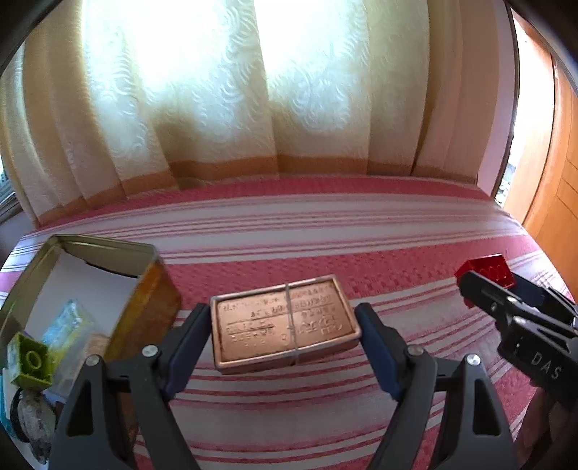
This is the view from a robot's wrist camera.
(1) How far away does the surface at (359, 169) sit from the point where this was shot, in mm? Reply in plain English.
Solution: Looking through the camera, the surface at (359, 169) is about 338 millimetres away.
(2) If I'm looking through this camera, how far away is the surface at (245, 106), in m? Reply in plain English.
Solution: Looking through the camera, the surface at (245, 106) is about 0.238 metres away.
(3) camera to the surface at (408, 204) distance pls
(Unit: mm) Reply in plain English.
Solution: From the lens, the surface at (408, 204) is about 284 millimetres away.
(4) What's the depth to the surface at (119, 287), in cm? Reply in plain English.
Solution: The estimated depth of the surface at (119, 287) from the camera is 16.1 centimetres.
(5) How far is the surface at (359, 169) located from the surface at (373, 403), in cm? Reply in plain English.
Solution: The distance separating the surface at (359, 169) and the surface at (373, 403) is roughly 33.5 centimetres.
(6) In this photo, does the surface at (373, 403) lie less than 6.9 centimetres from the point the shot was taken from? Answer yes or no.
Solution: no
